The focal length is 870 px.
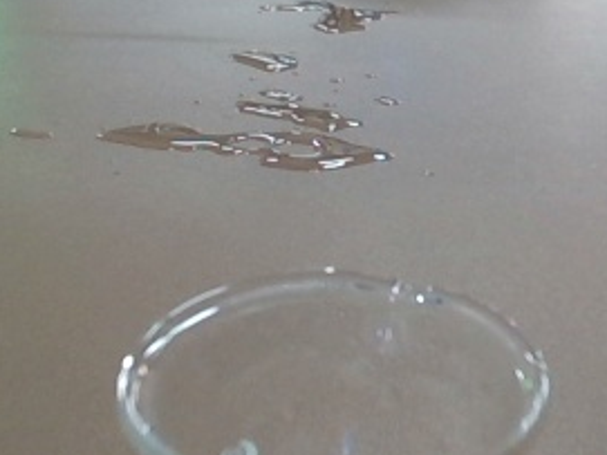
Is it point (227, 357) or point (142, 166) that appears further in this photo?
point (142, 166)

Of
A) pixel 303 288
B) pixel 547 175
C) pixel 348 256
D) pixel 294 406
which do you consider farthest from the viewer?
pixel 547 175

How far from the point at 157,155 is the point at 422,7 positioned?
1.437 feet

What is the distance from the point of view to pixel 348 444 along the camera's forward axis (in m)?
0.190

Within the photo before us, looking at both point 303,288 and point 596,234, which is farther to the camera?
point 596,234

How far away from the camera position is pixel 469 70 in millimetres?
523

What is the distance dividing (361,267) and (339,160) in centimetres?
10.1

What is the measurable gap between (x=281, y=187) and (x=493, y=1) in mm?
520

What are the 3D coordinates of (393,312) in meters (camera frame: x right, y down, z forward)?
(0.025, 0.023, 0.243)

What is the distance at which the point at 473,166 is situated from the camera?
358 mm

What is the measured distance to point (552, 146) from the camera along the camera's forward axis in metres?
0.381

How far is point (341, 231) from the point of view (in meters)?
0.296

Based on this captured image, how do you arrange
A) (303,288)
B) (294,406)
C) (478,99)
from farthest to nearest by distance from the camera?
(478,99), (303,288), (294,406)

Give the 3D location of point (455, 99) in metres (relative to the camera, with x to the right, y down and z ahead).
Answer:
(0.082, -0.068, 0.454)

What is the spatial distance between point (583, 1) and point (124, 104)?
1.725ft

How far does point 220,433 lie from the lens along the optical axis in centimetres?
19.4

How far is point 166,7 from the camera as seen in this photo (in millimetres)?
709

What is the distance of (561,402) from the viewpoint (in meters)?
0.202

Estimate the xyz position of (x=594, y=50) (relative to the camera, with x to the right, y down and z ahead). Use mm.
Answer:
(204, -124, 581)

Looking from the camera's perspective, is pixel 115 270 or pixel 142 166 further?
pixel 142 166

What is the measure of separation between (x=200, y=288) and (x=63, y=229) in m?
0.064

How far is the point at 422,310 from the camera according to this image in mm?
244

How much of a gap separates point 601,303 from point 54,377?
0.148 meters
